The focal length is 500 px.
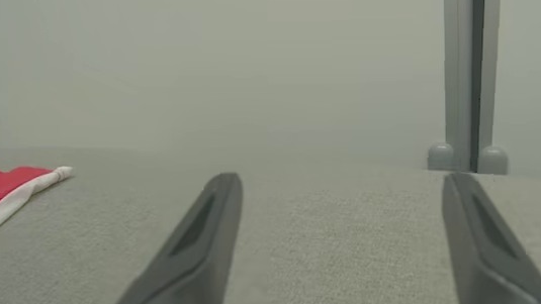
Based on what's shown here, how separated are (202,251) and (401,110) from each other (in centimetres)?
65.9

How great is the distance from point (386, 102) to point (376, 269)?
1.537 ft

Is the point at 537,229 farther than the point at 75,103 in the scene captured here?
No

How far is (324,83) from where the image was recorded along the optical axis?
74.0cm

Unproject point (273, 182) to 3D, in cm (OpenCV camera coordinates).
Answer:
(0.3, 2.5, 40.8)

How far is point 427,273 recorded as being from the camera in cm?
26.7

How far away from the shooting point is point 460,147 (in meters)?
0.70

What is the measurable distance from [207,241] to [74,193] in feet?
1.25

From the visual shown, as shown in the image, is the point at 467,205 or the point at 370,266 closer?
the point at 467,205

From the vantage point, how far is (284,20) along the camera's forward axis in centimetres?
72.2

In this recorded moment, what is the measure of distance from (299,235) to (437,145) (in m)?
0.45

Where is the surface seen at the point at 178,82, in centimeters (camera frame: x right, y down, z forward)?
(-15.1, -11.6, 85.7)

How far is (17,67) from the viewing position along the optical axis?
1005mm

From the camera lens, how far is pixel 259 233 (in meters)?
0.33

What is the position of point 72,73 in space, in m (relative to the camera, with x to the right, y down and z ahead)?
(-0.355, -0.143, 0.951)

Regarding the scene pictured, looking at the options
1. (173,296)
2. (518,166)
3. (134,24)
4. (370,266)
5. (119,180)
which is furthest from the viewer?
(134,24)

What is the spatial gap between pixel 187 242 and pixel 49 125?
104.8 centimetres

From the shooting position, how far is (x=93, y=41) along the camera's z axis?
895mm

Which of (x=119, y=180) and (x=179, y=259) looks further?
(x=119, y=180)

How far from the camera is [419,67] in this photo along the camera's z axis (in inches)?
26.24

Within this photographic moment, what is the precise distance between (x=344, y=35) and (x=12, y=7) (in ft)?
2.02

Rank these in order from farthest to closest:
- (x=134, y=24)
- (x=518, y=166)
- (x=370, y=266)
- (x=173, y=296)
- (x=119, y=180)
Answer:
(x=134, y=24) → (x=518, y=166) → (x=119, y=180) → (x=370, y=266) → (x=173, y=296)

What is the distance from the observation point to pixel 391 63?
68.0 centimetres
